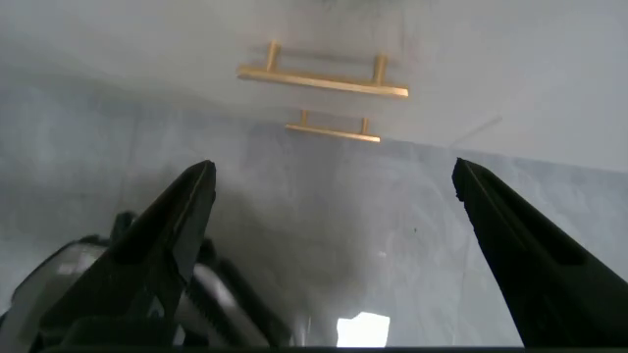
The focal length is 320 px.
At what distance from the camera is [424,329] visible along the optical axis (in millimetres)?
614

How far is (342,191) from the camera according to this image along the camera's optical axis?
2.065 feet

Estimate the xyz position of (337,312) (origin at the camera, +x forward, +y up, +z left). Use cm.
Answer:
(63.8, -27.3, -4.8)

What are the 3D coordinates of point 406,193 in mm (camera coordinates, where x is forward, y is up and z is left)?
(612, -34, -179)

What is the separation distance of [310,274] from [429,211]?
26.4 centimetres

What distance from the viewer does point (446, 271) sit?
1.983 feet

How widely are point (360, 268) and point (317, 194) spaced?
0.168 metres

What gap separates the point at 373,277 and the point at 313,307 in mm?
137

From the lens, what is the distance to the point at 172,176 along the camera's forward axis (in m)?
0.693

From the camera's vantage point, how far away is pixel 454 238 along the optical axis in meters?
0.600

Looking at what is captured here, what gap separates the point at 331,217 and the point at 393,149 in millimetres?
179

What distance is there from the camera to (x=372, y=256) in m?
0.625

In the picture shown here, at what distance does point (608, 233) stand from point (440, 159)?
1.051 ft

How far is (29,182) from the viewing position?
0.741 m

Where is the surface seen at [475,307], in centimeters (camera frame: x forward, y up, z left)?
(60.0, -24.8, -30.7)

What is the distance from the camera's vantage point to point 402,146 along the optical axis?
61.2cm

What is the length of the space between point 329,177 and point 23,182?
71.9cm

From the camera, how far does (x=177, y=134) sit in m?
0.690
